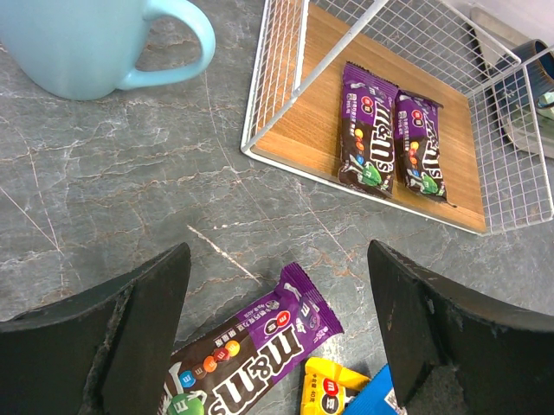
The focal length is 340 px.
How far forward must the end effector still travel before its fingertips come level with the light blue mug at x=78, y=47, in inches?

3.5 in

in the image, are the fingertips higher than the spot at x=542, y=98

No

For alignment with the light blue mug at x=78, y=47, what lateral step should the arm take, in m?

Left 0.100 m

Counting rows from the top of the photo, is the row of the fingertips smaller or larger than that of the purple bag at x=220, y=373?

Smaller

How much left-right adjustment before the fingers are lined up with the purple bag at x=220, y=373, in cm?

Left 3.5 cm

